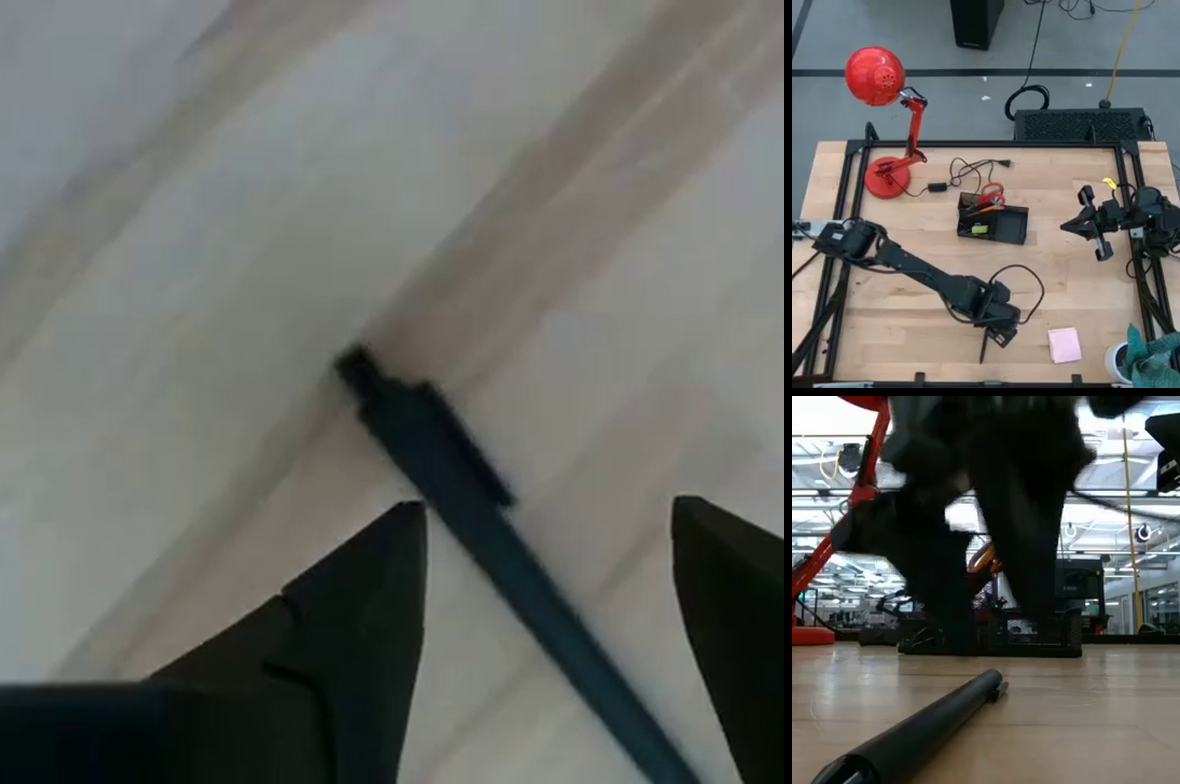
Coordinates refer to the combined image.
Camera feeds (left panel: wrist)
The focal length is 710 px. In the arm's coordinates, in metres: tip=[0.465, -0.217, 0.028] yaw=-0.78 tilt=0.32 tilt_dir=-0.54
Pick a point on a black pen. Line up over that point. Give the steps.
Black pen: pixel (455, 484)
Spot straight below the gripper: (495, 472)
Gap right in the image: about -0.008 m
Gap up in the image: about -0.001 m
Image right, in the arm's axes = (cos(yaw), sin(yaw)) = (cos(-0.78), sin(-0.78)) = (0.711, -0.703)
Image up, in the arm's axes = (-sin(yaw), cos(yaw)) = (0.703, 0.711)
Move = gap right * image right + gap up * image up = -0.008 * (0.711, -0.703) + (-0.001) * (0.703, 0.711) = (-0.006, 0.005) m
Goal = tip + move = (0.465, -0.217) + (-0.006, 0.005) = (0.459, -0.212) m
Length of the move = sqrt((-0.006)^2 + 0.005^2) = 0.008 m
Already lined up (within 0.02 m)? 0.008 < 0.02, so yes
